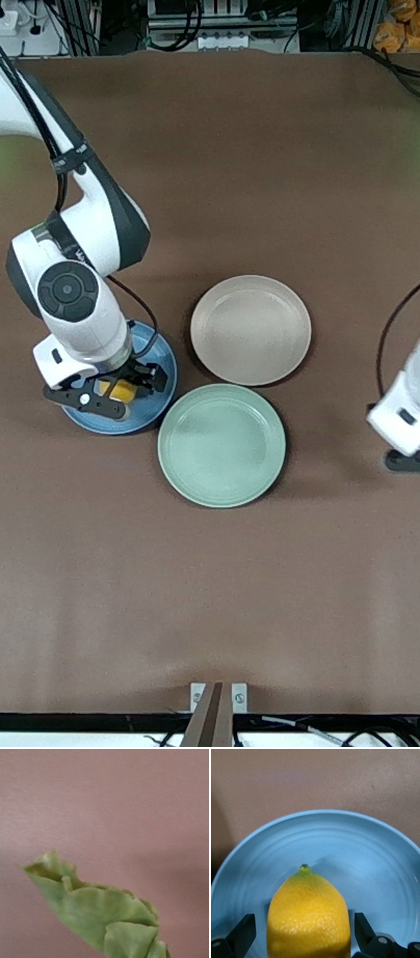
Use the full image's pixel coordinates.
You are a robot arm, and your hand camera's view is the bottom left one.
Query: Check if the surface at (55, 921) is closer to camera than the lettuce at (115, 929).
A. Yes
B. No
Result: B
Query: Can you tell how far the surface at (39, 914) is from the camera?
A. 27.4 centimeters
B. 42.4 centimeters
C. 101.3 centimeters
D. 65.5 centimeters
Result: A
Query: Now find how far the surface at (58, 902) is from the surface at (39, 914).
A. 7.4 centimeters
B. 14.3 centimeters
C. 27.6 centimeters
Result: B
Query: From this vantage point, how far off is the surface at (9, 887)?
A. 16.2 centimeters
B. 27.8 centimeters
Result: B
